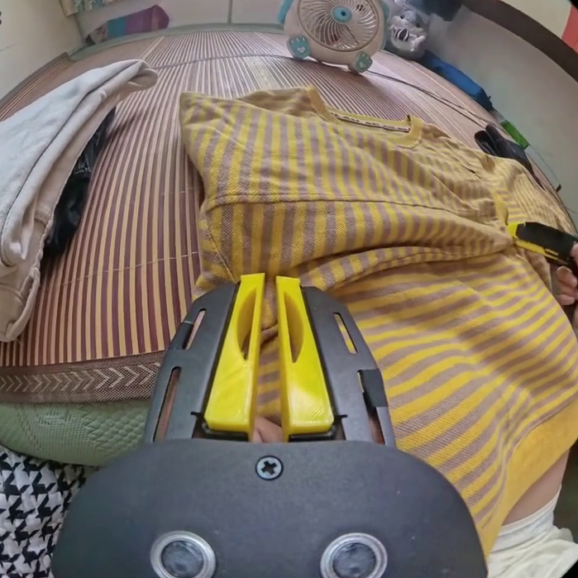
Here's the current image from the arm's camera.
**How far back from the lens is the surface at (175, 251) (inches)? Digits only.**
8

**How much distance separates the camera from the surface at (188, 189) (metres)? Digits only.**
0.22

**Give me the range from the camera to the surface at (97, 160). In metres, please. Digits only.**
0.22

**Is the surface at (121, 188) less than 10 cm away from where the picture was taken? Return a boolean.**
false

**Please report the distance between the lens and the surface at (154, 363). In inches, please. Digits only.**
6

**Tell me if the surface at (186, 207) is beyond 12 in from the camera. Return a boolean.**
false

